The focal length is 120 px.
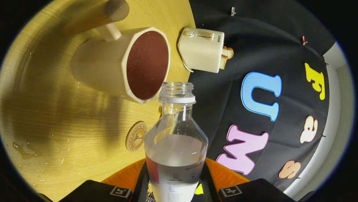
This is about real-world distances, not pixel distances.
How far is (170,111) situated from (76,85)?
0.440 feet

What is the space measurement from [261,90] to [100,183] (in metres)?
0.85

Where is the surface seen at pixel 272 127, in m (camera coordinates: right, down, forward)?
(0.604, 0.189, 0.615)

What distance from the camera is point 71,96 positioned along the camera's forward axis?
0.374 ft

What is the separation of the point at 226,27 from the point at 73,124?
105.8 centimetres

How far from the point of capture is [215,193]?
0.06m

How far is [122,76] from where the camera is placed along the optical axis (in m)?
0.06

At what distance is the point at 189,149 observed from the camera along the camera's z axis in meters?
0.09

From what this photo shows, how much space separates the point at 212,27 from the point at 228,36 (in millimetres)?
158

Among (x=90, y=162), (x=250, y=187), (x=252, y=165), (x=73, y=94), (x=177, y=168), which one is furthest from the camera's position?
(x=252, y=165)

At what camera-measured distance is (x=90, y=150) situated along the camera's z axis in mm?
146

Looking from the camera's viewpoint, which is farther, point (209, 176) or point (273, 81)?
point (273, 81)

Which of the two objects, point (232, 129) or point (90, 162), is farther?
point (232, 129)

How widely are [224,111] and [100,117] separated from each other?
2.177ft

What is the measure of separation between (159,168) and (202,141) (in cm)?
4.5

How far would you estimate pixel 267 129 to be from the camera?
0.62 metres

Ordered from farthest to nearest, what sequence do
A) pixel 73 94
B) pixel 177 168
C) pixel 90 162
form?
pixel 90 162
pixel 73 94
pixel 177 168

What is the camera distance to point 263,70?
26.22 inches

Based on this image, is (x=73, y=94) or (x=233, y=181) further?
(x=73, y=94)

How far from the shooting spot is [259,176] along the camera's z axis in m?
0.58

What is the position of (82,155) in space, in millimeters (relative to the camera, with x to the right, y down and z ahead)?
(-148, 93, 128)

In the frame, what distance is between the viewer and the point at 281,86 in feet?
2.06

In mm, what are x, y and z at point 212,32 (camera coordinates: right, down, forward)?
(119, -279, 365)
